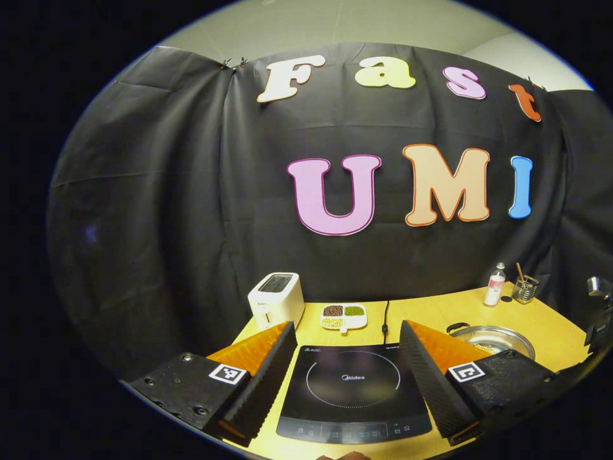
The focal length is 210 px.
what's the real distance the spot at x=184, y=251 to the spot at x=307, y=380
Use millimetres. No need to be exact. Use a full sentence.
A string stretched from the spot at x=184, y=251 to the spot at x=307, y=380 would measure 607 millimetres.
what's the real distance the spot at x=237, y=313 to the spot at x=509, y=252
Use millimetres. No need to be exact. Use a full sentence.
A string stretched from the spot at x=237, y=313 to the spot at x=509, y=252 would measure 1184 millimetres.
what's the real distance the spot at x=282, y=140 to the spot at x=488, y=224
Use millimetres. No need to be exact. Use a full sentence.
A string stretched from the spot at x=282, y=140 to the spot at x=488, y=224 would measure 835 millimetres.
The spot at x=307, y=380 — depth (millimetres)? No need to be exact. Use a full sentence.
Measured from the camera, the spot at x=307, y=380 is 326 millimetres away.
Camera distance of the spot at x=184, y=251 (millimetres)? No need to be exact. Use a full sentence.
The camera sees the spot at x=184, y=251 at a depth of 649 millimetres.
I'm trying to figure out if the spot at x=488, y=224 or the spot at x=237, y=313 is closer to the camera. Which? Use a full sentence.
Of the spot at x=488, y=224 and the spot at x=237, y=313, nearest the camera position is the spot at x=488, y=224.
From where this photo was taken, how far away is the spot at x=431, y=363 (millimetres)? No need to be exact. Use a full sentence.
The depth of the spot at x=431, y=363 is 64 millimetres.
